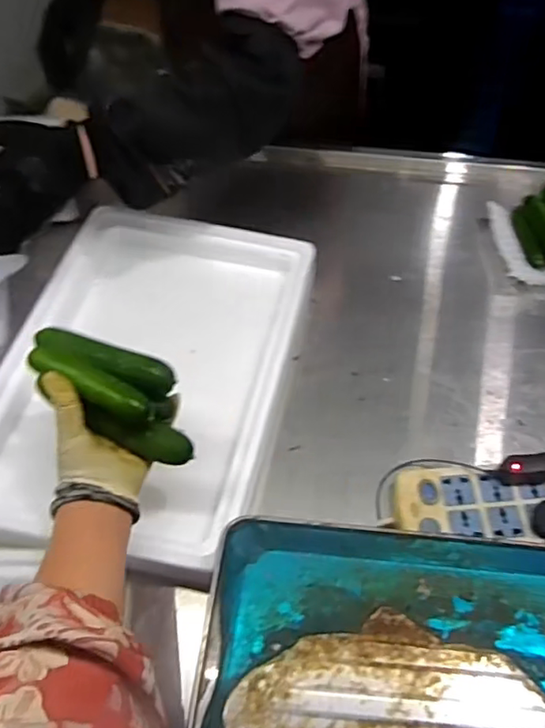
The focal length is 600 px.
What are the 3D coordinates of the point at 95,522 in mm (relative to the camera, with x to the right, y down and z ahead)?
(-138, 125, 473)

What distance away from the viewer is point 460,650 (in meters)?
0.454

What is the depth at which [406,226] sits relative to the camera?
105.2cm

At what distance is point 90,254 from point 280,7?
35.3cm

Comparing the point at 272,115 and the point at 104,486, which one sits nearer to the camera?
the point at 104,486

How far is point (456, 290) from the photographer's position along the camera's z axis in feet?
3.194

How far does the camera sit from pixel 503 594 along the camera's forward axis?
0.480 m

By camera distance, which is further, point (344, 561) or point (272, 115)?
point (272, 115)

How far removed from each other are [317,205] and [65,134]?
1.655ft

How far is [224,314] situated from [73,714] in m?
0.522

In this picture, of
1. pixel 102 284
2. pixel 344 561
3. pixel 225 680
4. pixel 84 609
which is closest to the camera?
pixel 84 609

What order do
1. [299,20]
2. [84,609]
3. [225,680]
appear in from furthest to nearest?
[299,20], [225,680], [84,609]

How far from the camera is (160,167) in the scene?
0.718 meters

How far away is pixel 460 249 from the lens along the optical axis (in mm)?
968

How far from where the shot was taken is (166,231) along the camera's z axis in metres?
0.816

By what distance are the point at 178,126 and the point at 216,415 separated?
32.1 centimetres

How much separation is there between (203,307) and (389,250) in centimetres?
43.5

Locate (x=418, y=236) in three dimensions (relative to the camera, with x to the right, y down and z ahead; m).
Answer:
(0.255, -0.217, 1.043)

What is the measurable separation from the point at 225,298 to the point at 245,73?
0.826 feet

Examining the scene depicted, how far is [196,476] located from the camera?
0.637 m

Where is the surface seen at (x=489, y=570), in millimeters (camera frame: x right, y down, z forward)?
(189, 180, 493)

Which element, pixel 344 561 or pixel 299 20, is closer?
pixel 344 561

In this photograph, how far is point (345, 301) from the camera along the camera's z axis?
3.664 feet
